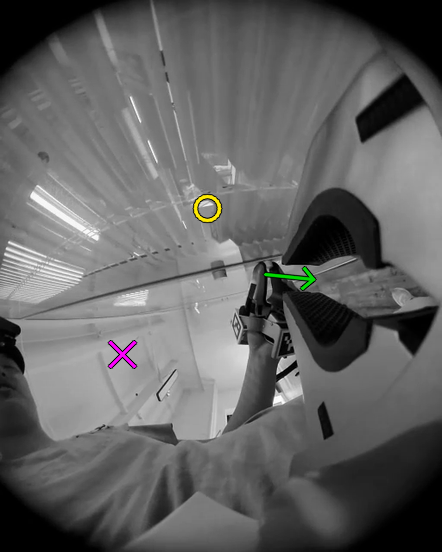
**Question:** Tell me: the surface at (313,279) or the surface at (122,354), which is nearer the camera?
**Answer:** The surface at (313,279) is the nearer one.

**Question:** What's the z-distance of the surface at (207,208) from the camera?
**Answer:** It's about 13.9 centimeters away.

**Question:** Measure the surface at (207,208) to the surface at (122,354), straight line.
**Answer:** 355.5 centimeters

